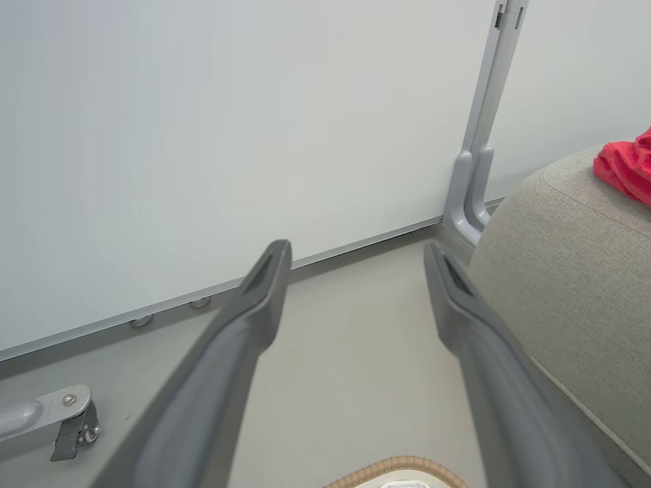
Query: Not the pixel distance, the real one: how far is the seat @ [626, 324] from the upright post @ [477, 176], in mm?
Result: Around 479 millimetres.
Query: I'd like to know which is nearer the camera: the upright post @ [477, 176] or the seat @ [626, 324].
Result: The seat.
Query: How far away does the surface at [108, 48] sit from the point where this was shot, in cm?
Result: Around 34.5 centimetres.
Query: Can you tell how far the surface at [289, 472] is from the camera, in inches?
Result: Around 17.3 inches.
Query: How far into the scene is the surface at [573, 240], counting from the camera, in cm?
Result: Around 34.9 centimetres.
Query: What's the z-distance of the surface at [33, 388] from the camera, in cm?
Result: Around 52.9 centimetres.
